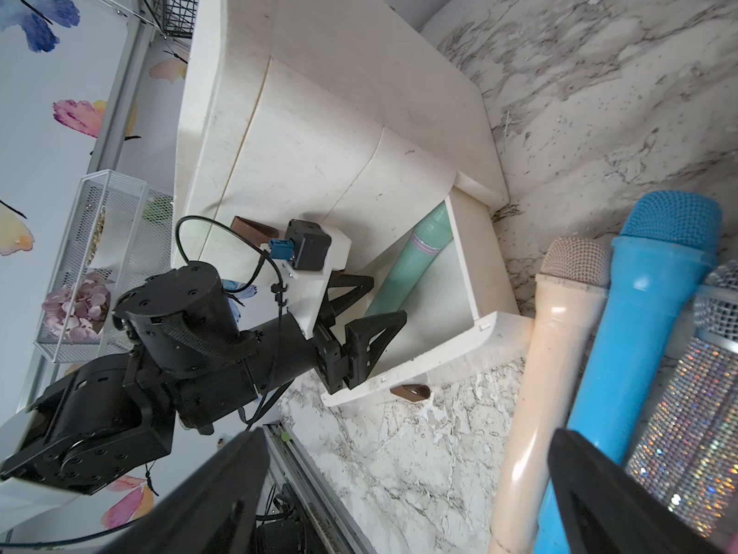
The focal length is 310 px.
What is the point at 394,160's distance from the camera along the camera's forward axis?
0.226 metres

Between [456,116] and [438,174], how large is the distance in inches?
3.63

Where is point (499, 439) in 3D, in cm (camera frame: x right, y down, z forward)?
(11.6, 13.4, 26.5)

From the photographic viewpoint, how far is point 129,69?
0.613 m

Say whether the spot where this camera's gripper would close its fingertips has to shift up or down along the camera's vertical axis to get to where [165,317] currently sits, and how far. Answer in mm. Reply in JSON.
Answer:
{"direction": "up", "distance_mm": 28}

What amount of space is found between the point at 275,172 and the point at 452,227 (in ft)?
0.463

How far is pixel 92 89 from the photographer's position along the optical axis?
24.30 inches

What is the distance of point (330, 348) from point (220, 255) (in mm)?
136

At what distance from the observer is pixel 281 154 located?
21.5 cm

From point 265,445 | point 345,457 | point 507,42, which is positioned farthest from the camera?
point 345,457

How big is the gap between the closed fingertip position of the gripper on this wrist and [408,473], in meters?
0.301

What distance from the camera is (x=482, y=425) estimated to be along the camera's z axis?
28.2 centimetres

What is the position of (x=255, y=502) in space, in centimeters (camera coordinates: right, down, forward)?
(-3.4, 6.4, 9.8)

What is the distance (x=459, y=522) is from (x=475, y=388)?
114 mm

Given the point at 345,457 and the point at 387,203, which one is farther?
the point at 345,457

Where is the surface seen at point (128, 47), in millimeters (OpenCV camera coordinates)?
(-437, -393, 610)

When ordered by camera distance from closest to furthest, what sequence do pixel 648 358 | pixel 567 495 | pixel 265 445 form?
1. pixel 567 495
2. pixel 265 445
3. pixel 648 358

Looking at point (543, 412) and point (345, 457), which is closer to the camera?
point (543, 412)

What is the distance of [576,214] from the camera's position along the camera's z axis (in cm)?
24.2

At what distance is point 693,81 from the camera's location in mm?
190

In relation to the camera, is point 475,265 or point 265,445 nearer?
point 265,445

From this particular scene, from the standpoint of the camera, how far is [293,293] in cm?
27.3

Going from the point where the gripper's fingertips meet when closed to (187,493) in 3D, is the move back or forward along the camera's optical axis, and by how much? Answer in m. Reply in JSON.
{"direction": "back", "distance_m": 0.022}

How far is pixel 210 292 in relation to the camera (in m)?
0.203

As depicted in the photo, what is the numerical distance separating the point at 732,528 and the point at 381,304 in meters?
0.295

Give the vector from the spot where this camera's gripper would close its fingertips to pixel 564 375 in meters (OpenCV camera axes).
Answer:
(0.125, 0.013, 0.106)

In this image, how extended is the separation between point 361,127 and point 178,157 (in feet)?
1.104
